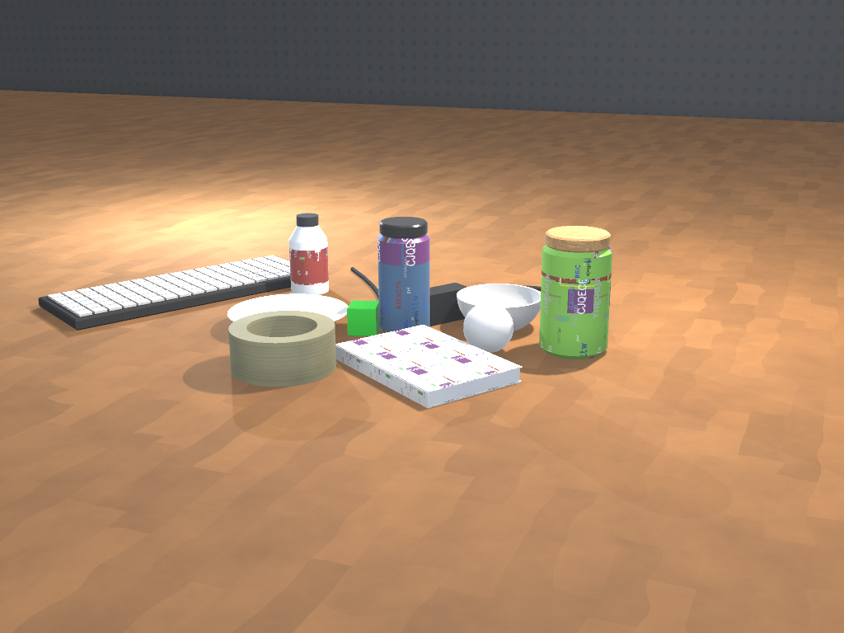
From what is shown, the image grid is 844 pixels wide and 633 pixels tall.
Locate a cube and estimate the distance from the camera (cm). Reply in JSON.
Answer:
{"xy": [363, 318], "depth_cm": 118.4}

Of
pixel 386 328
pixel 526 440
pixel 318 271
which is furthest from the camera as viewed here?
pixel 318 271

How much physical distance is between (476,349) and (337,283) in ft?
1.247

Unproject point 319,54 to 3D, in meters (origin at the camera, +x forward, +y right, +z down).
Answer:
(3.966, -0.407, -1.038)

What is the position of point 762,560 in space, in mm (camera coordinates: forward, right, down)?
(710, 242, 174)

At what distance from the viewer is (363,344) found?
111.0 centimetres

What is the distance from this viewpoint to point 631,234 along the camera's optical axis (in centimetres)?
171.0

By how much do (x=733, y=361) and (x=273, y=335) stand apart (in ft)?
1.675

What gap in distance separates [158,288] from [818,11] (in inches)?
105.02

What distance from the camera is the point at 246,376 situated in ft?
3.421

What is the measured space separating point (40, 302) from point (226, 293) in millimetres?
238

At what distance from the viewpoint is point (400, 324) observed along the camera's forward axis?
1.176 meters

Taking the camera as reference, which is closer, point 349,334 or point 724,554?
point 724,554

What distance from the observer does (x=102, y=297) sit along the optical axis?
50.83 inches

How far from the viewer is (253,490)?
0.815 meters

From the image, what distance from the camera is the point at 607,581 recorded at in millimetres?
685

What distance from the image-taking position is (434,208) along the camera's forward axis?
76.25 inches

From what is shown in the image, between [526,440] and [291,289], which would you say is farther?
[291,289]

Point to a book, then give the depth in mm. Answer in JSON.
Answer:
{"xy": [428, 365], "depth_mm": 1046}
